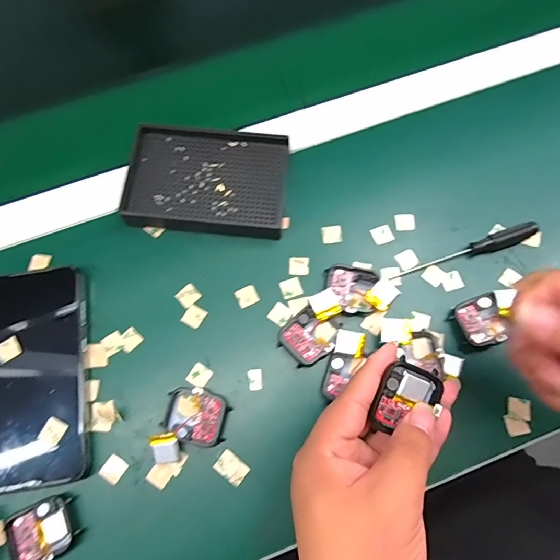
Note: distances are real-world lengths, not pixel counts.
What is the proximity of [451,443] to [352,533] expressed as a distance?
152mm

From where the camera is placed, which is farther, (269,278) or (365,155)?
(365,155)

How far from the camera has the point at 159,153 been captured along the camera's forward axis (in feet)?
1.207

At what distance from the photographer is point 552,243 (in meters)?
0.359

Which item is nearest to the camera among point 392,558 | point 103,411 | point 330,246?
point 392,558

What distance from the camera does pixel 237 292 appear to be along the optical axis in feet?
1.131

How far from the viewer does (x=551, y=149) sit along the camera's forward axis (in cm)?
38.4

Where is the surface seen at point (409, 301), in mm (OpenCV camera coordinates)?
(108, 18, 344)

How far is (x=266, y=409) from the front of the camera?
31.9 cm

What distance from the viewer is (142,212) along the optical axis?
34.8cm

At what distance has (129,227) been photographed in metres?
0.363

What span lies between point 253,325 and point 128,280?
11.3 cm

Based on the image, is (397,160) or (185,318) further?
(397,160)

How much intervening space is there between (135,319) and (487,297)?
0.286 meters

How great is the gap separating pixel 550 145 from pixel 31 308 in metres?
0.478

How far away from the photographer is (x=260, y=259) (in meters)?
0.354

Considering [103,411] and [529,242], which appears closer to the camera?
[103,411]

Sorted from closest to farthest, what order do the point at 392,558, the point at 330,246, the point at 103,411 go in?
the point at 392,558 < the point at 103,411 < the point at 330,246

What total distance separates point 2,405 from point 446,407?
12.37 inches

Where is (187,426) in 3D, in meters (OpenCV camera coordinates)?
(-0.069, 0.109, 0.307)

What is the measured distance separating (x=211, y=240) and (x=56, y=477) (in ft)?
0.697

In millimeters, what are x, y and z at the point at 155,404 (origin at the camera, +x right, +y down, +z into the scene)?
(-97, 97, 322)

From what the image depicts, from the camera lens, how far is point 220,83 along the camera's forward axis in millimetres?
473
